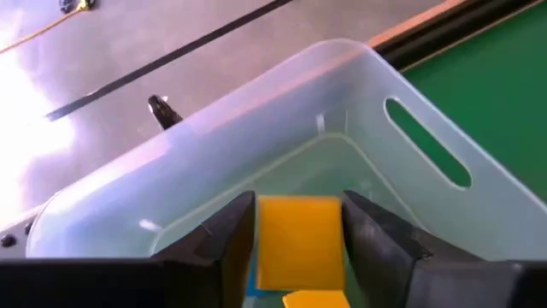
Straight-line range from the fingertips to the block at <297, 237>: 20mm.
